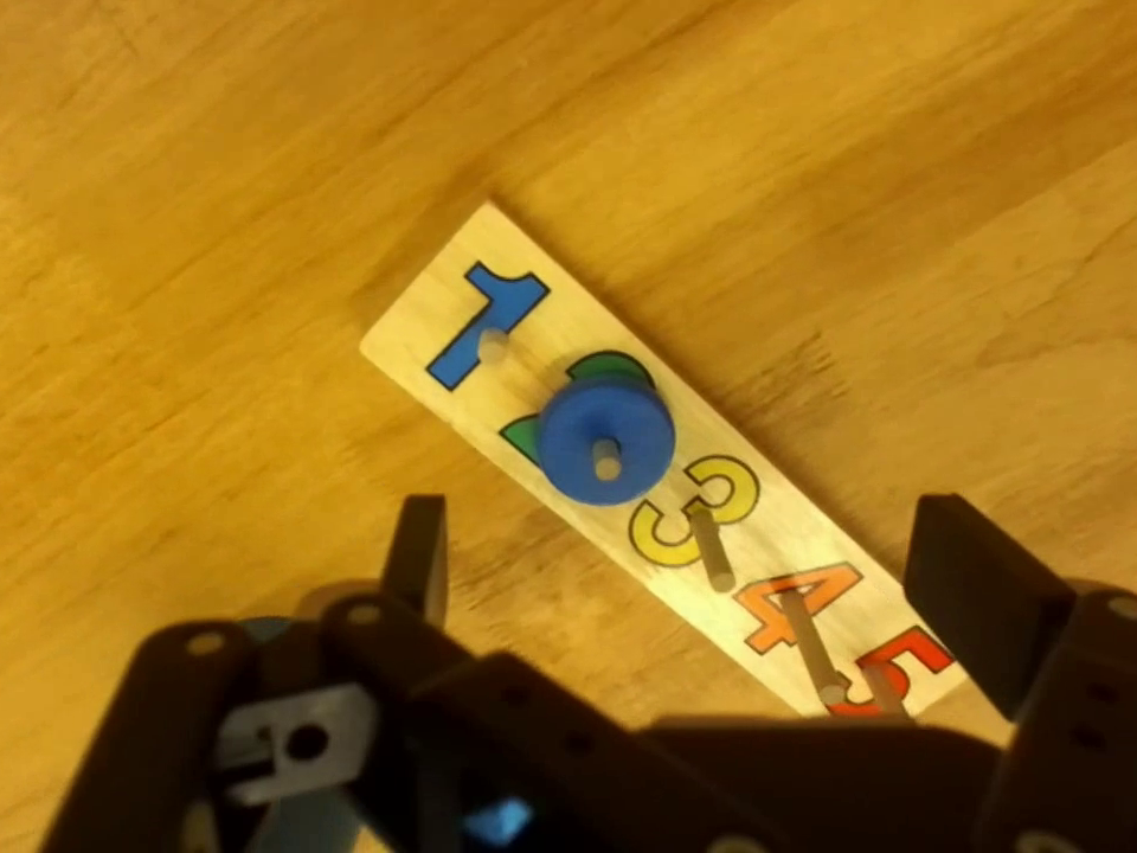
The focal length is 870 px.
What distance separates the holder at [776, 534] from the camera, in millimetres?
259 mm
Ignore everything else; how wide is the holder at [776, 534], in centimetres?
5.4 cm
